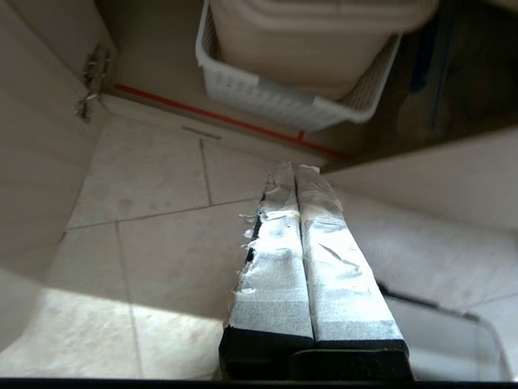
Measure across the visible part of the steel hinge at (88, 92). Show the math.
Physical span ≈ 10.7 cm
Edges: (81, 118), (102, 47)
Apparent span = √((102 − 81)² + (118 − 47)²) = 74 px
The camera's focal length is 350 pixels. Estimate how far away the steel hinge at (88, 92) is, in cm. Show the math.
Depth = focal length × physical span ÷ apparent span = 350 × 10.7 ÷ 74 = 50.6 cm
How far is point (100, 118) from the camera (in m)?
0.581
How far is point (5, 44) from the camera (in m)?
0.300
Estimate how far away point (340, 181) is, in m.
0.656
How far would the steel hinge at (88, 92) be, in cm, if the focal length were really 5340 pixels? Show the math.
Depth = focal length × physical span ÷ apparent span = 5340 × 10.7 ÷ 74 = 772.1 cm
